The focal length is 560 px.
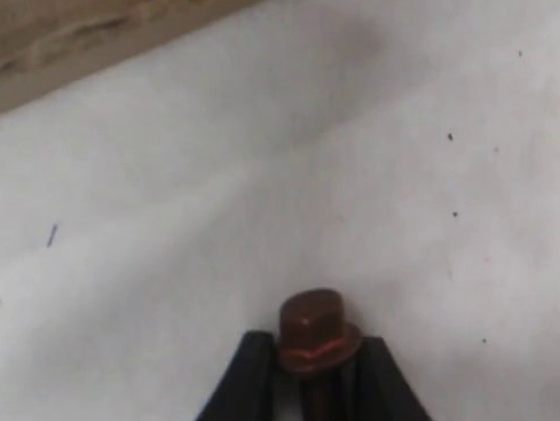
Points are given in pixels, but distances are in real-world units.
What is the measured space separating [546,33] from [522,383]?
7.7cm

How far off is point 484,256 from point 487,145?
2.4 centimetres

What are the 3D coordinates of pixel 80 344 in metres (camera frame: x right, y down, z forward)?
(-0.041, 0.028, 0.120)

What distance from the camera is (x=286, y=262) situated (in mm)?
120

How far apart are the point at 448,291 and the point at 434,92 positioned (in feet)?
0.142

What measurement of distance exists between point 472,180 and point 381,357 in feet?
0.139

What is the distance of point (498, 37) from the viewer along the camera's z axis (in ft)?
0.375

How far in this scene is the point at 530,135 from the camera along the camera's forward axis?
0.387 ft

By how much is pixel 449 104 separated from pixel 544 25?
25mm

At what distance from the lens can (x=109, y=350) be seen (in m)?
0.121

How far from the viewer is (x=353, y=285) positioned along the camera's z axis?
12.1cm

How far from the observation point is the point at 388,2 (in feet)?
0.369

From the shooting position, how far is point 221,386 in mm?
97

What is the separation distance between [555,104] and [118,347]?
10.5 cm

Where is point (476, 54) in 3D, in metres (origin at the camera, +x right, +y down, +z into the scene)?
(0.040, -0.032, 0.115)

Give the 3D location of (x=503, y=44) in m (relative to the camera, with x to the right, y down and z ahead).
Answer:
(0.046, -0.034, 0.115)

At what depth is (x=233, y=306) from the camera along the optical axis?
4.75 inches

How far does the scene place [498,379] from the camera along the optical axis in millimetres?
127
